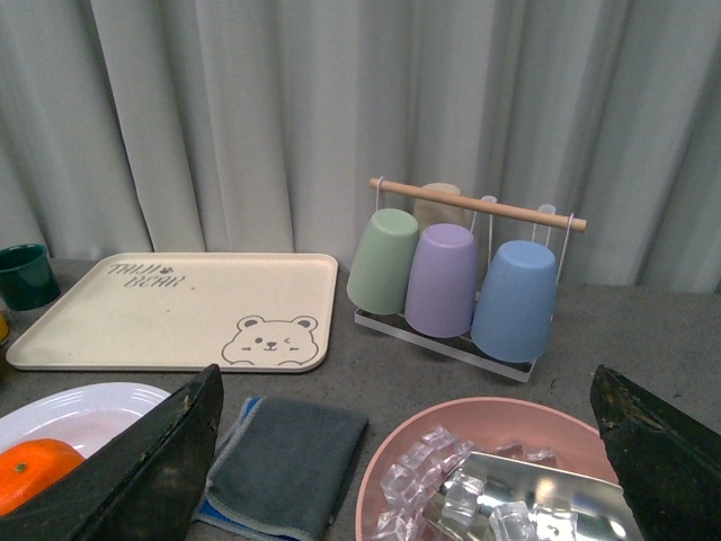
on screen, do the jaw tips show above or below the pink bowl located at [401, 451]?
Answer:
Above
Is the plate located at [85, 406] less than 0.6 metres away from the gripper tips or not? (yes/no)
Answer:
Yes
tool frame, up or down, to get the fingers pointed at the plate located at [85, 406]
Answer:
down
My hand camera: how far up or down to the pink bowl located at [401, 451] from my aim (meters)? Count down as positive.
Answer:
0.199
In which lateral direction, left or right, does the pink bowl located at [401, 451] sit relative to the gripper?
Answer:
right
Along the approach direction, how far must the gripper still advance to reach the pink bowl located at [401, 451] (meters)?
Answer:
0.139
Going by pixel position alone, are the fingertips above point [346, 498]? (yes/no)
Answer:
Yes
